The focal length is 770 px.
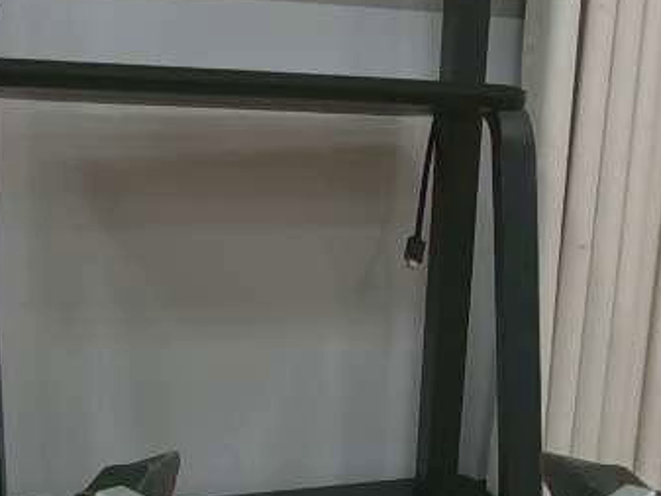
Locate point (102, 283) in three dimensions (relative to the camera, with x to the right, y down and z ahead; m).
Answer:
(-0.270, 0.043, 0.909)

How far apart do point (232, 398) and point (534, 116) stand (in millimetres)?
503

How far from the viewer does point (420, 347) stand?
1.02 meters

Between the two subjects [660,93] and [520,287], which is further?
[660,93]

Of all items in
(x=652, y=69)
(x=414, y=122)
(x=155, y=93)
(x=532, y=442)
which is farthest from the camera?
(x=414, y=122)

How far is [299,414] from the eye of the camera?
0.99 meters

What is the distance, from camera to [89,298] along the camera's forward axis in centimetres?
90.8

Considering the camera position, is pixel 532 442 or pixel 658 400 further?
pixel 658 400

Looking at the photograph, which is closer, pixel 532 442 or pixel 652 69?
pixel 532 442

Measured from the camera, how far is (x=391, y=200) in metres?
0.98

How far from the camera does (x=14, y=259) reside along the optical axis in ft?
2.89

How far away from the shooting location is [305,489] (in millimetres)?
975

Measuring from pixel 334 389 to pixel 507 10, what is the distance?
20.75 inches

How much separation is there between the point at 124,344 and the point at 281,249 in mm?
223

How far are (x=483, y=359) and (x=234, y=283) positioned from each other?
33.8 centimetres

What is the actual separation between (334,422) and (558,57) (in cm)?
52.5

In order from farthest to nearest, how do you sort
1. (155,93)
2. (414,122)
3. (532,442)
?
1. (414,122)
2. (532,442)
3. (155,93)

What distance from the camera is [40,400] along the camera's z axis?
90.9 centimetres

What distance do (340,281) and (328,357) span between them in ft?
0.33

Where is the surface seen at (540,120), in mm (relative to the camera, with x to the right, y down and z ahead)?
(238, -144, 885)

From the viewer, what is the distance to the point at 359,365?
1005 millimetres

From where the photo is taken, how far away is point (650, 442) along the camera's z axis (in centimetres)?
95.3

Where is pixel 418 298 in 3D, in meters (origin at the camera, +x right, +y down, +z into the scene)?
(0.116, 0.068, 1.013)
